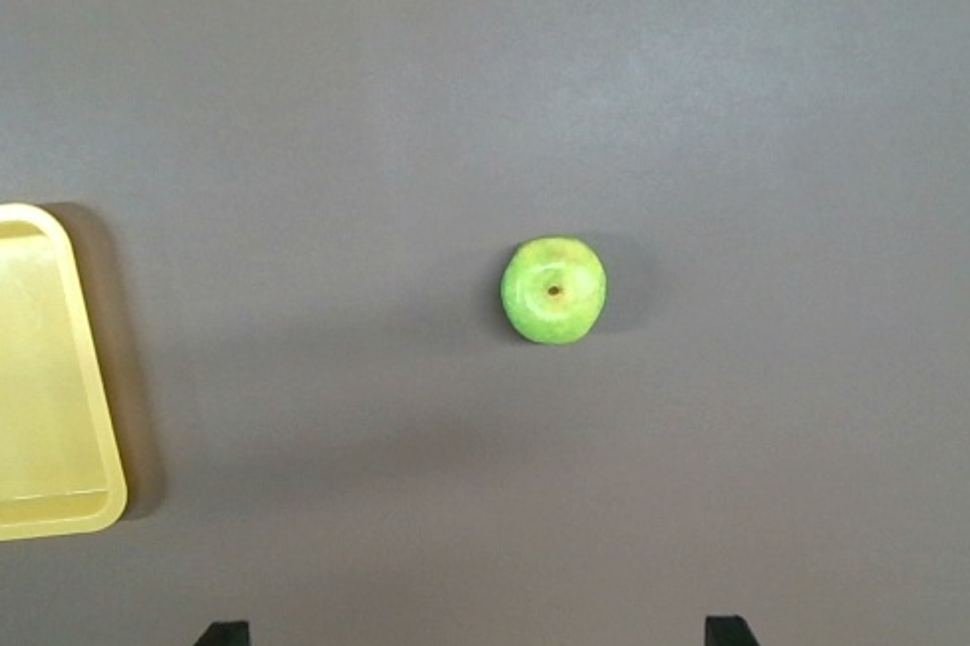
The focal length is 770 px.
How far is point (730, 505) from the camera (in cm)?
63.8
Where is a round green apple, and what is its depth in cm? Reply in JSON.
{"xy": [553, 279], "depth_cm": 53.5}
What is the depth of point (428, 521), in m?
0.645
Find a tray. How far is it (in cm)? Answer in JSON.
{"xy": [0, 430], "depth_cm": 62.6}
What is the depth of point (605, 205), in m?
0.587
